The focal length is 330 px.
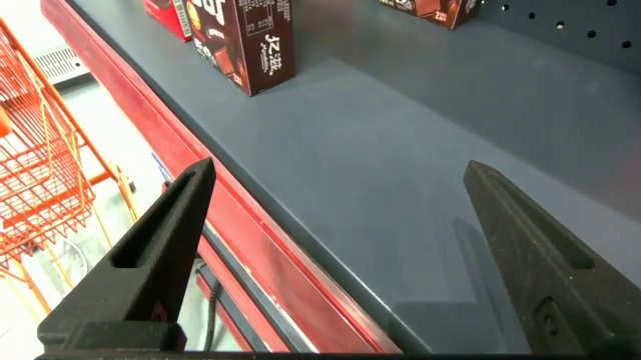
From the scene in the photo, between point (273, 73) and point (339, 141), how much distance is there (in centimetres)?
8.4

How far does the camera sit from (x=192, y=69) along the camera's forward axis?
0.284m

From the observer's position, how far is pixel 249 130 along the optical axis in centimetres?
23.3

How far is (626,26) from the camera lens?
0.276m

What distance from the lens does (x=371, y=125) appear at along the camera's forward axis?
0.236 m

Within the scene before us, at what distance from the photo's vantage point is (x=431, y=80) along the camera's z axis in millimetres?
276

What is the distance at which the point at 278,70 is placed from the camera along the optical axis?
0.262m

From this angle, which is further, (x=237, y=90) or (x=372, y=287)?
(x=237, y=90)

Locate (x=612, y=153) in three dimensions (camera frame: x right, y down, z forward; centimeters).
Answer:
(19.9, -1.7, 22.0)

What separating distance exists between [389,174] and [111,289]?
0.164 metres

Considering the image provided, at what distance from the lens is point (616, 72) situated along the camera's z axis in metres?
0.285

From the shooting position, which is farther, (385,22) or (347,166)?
(385,22)

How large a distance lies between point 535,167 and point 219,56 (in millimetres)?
245

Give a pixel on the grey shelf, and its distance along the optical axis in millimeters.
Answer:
(401,160), 213 millimeters

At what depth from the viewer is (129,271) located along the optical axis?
0.074 meters

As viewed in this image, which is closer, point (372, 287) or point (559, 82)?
point (372, 287)

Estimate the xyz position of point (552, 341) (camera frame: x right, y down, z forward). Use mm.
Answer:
(56, 39, 78)

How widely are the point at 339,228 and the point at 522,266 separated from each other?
0.101 m
